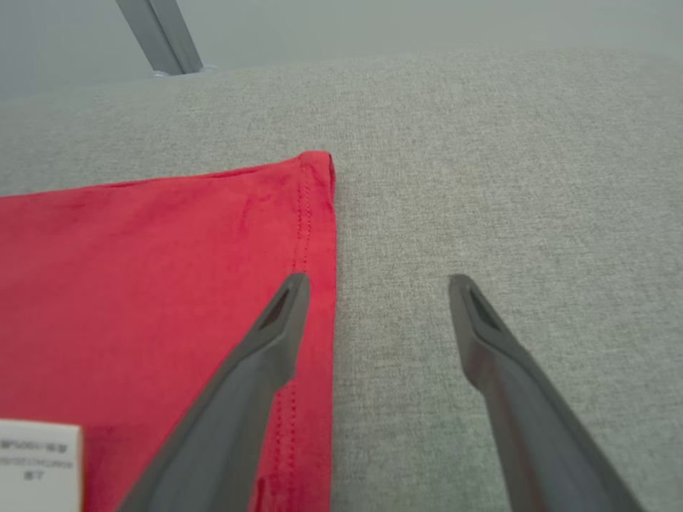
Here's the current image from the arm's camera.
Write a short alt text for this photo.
Two dark gripper fingers reach over a red cloth lying on a grey textured surface.
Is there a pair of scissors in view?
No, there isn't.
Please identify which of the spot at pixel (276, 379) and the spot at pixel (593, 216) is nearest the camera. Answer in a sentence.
I'd say the spot at pixel (276, 379).
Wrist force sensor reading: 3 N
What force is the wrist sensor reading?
The wrist sensor is reading 3 N.
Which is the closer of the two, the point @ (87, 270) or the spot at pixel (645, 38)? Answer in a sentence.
It looks like the point @ (87, 270) is nearer.
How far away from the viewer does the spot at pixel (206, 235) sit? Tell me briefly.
Approximately 16.1 cm.
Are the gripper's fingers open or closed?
The gripper's fingers are open, with a gap between them.
